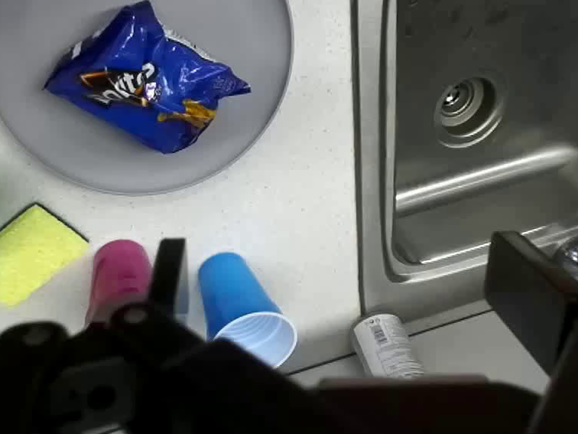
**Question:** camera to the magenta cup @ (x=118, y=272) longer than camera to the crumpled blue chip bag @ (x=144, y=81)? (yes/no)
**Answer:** yes

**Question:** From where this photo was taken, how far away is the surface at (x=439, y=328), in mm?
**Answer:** It's 819 mm away.

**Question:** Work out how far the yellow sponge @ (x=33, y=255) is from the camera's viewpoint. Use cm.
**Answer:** About 52.7 cm.

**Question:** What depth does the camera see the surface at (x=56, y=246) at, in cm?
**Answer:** Depth: 52.9 cm.

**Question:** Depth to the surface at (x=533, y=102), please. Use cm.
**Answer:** 82.6 cm or so.

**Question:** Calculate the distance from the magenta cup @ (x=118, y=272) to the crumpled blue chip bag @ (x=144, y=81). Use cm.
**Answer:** Around 19.3 cm.

